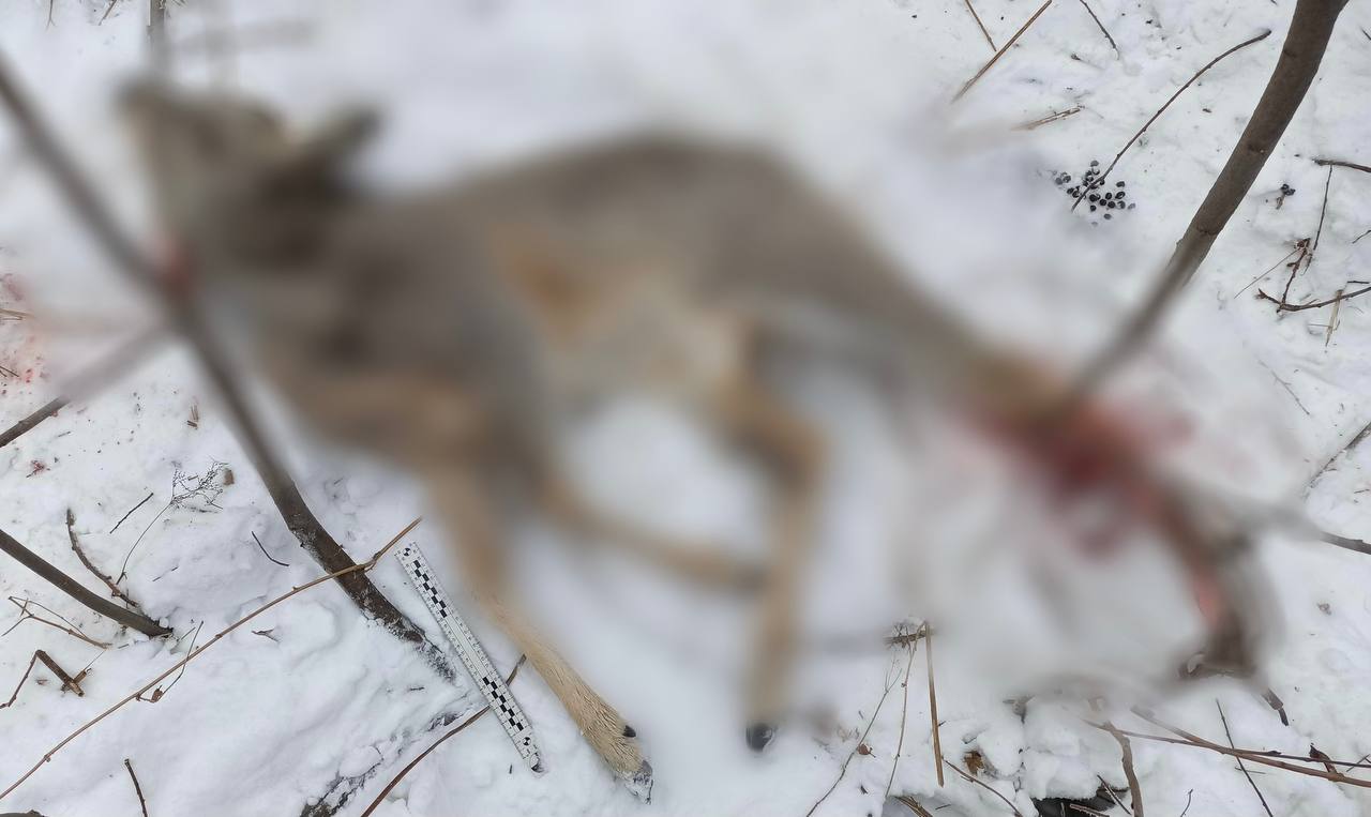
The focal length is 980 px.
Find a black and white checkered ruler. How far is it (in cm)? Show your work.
Location: (470, 654)
Edges: (405, 547), (542, 769)
Size in the image = √((542 − 405)² + (769 − 547)²) = 261 px
Actual size ≈ 31.9 cm
Depth = focal length × actual size ÷ size in the image = 980 × 31.9 ÷ 261 = 119.8 cm
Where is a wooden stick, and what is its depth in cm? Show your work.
Location: (1159, 116)
Edges: (1071, 206), (1268, 29)
Size in the image = √((1268 − 1071)² + (206 − 29)²) = 265 px
Actual size ≈ 27.4 cm
Depth = focal length × actual size ÷ size in the image = 980 × 27.4 ÷ 265 = 101.3 cm
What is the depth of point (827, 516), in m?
0.912
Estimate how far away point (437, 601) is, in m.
1.210
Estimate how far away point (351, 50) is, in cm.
88.1
